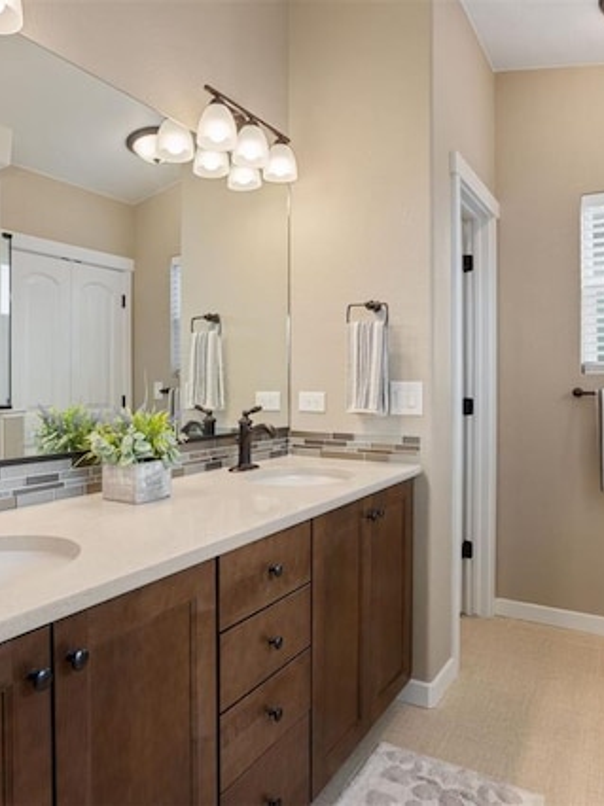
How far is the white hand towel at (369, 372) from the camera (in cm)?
233.2
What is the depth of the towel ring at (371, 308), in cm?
237.9
